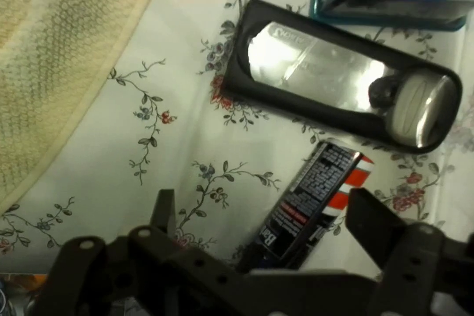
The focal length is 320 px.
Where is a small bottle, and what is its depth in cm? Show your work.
Location: (308, 197)
Edge pixels: (280, 197), (324, 228)
Size in pixels = √((324 − 280)² + (228 − 197)²) = 54 px
True size ≈ 3.4 cm
Depth = focal length × true size ÷ size in pixels = 320 × 3.4 ÷ 54 = 20.1 cm
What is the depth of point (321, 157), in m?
0.211
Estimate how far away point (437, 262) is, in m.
0.091
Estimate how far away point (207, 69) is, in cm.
20.1
